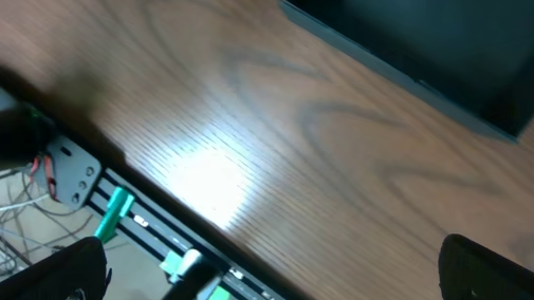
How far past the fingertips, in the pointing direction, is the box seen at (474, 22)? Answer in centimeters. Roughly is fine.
25cm.
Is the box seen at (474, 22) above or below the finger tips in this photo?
Above.
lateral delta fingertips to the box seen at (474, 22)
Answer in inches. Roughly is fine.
Right by 7in.
